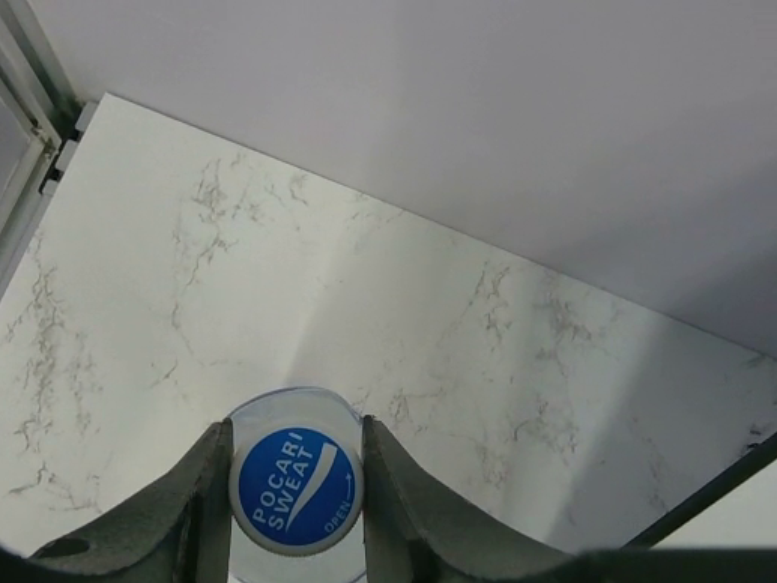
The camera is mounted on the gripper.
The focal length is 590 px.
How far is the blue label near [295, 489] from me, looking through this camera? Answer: 12.3 cm.
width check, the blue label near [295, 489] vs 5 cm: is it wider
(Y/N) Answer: N.
